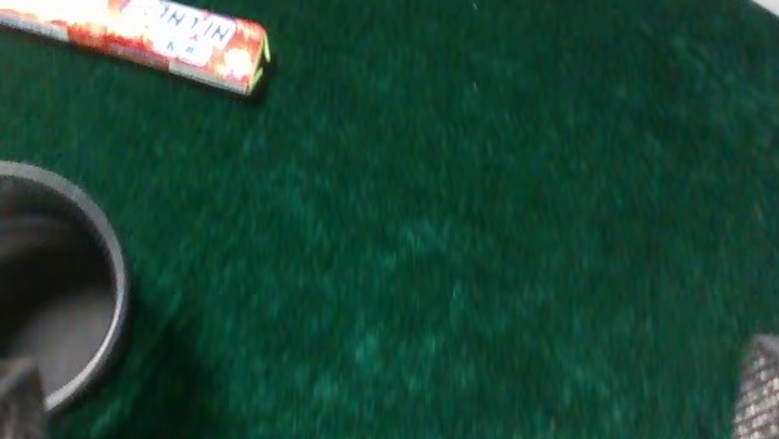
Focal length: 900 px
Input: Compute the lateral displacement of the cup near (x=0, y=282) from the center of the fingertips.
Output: 156 mm left, approximately.
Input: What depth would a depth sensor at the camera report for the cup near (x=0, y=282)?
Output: 394 mm, roughly.
